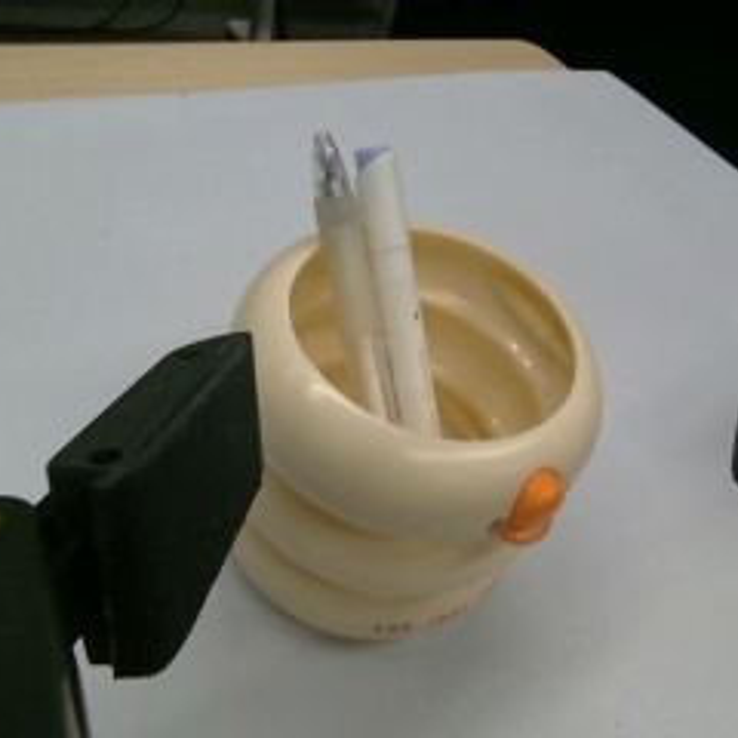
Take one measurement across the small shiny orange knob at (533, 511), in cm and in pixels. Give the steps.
Actual size ~ 2.0 cm
Endpoints: (518, 542), (554, 470)
Size in pixels = sqrt((554 - 518)**2 + (542 - 470)**2) = 80 px
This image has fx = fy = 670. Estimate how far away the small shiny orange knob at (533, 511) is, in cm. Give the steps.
Depth = focal length * actual size / size in pixels = 670 * 2.0 / 80 = 16.8 cm
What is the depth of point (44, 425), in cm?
22.9
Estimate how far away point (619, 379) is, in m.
0.333
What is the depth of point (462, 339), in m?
0.232
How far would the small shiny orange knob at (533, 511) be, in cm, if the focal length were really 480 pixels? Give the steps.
Depth = focal length * actual size / size in pixels = 480 * 2.0 / 80 = 12.0 cm
